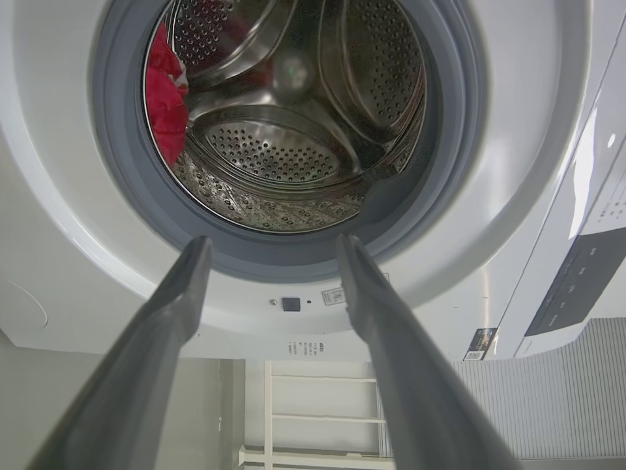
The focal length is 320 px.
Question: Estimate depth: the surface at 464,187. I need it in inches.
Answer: I'd estimate 12.6 in.

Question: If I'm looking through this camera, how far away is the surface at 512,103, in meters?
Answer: 0.275 m.

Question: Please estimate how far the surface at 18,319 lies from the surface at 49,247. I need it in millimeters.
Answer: I'd say 179 mm.

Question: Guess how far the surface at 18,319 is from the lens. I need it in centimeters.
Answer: Close to 41.3 cm.

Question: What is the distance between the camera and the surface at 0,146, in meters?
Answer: 0.266 m or so.

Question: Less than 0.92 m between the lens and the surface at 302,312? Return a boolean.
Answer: True

